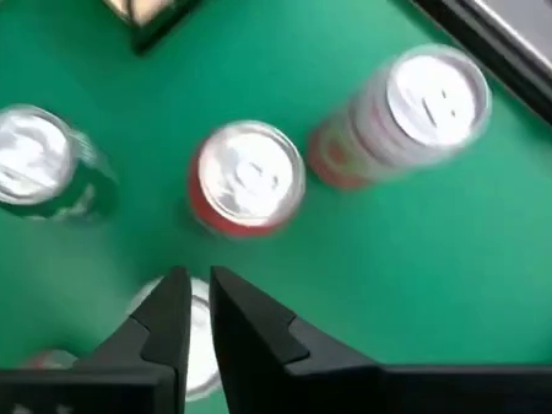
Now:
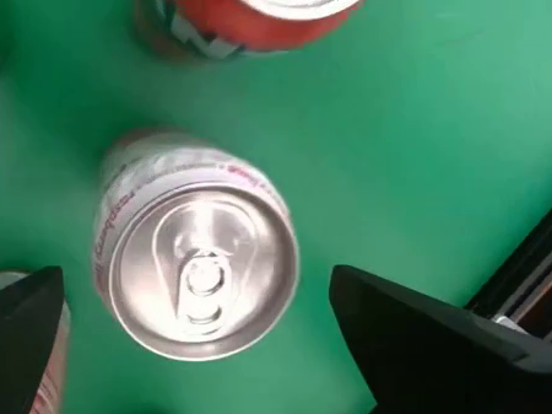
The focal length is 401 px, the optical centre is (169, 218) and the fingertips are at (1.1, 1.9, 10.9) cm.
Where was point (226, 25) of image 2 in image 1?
[213, 222]
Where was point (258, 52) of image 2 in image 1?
[231, 236]
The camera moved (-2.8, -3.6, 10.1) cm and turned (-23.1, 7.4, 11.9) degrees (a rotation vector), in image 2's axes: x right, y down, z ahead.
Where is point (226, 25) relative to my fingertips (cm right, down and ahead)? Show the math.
Same point in image 1: (213, 222)
Lens distortion: small
With the camera's turn undone = (213, 222) rotated by (23.1, -7.4, -11.9) degrees = (144, 49)
Parallax in x = 144 - 226 = -82 px
Pixels from centre = 144 - 169 = -25 px
Depth = (focal length * move right - pixels from centre * move ahead) / parallax = (401 * (-2.8) - (-25) * 10.1) / (-82) = (-1122.8 - (-252.5)) / (-82) = -870.3 / (-82) = 10.6 cm
Right of the camera = (x - centre x) * depth / focal length = (226 - 169) * 10.6 / 401 = 1.5 cm
Down from the camera = (y - centre y) * depth / focal length = (25 - 218) * 10.6 / 401 = -5.1 cm
Offset = (right, down, depth) - fingertips = (1.5, -5.1, 10.6) - (1.1, 1.9, 10.9) = (0.4, -7.0, -0.3) cm
If I closed now, would that point be between the fingertips? no
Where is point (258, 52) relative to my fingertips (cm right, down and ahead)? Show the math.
Same point in image 1: (231, 236)
Lens distortion: small
With the camera's turn undone = (231, 236) rotated by (23.1, -7.4, -11.9) degrees = (166, 61)
Parallax in x = 166 - 258 = -92 px
Pixels from centre = 166 - 169 = -3 px
Depth = (focal length * move right - pixels from centre * move ahead) / parallax = (401 * (-2.8) - (-3) * 10.1) / (-92) = (-1122.8 - (-30.3)) / (-92) = -1092.5 / (-92) = 11.9 cm
Right of the camera = (x - centre x) * depth / focal length = (258 - 169) * 11.9 / 401 = 2.6 cm
Down from the camera = (y - centre y) * depth / focal length = (52 - 218) * 11.9 / 401 = -4.9 cm
Offset = (right, down, depth) - fingertips = (2.6, -4.9, 11.9) - (1.1, 1.9, 10.9) = (1.5, -6.8, 1.0) cm
If I closed now, would that point be between the fingertips? no
